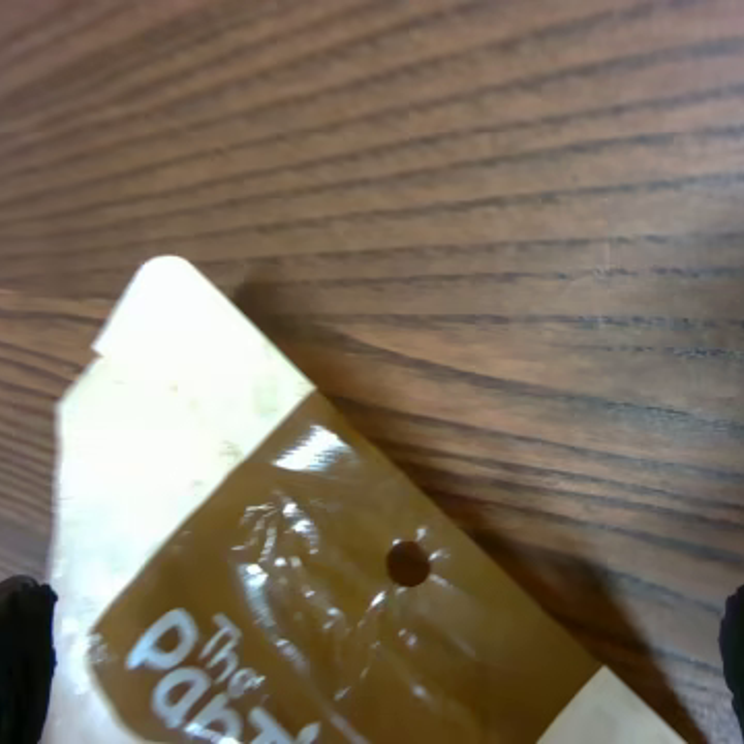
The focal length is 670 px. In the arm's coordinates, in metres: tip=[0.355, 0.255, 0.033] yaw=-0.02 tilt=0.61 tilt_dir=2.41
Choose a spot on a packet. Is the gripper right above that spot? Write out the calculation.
Packet: pixel (288, 612)
Where the gripper would land: (454, 574)
Gap right in the image ≈ -0.025 m
Gap up in the image ≈ -0.007 m
Image right, in the arm's axes = (cos(yaw), sin(yaw)) = (cos(-0.02), sin(-0.02)) = (1.000, -0.020)
Image up, in the arm's axes = (-sin(yaw), cos(yaw)) = (0.020, 1.000)
Move = gap right × image right + gap up × image up = -0.025 × (1.000, -0.020) + (-0.007) × (0.020, 1.000) = (-0.025, -0.007) m
Target = tip + move = (0.355, 0.255) + (-0.025, -0.007) = (0.330, 0.248) m
Length of the move = √((-0.025)² + (-0.007)²) = 0.026 m
Lined up (within 0.02 m)? 0.026 ≥ 0.02, so no
